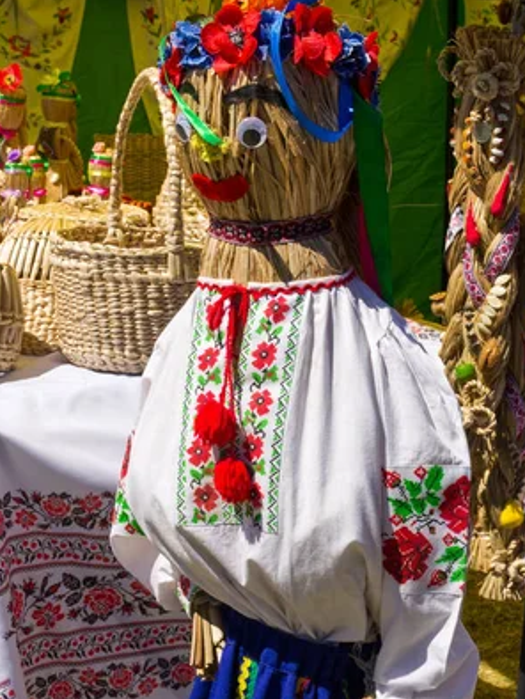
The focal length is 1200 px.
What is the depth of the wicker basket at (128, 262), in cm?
154.3
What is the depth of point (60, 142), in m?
2.572
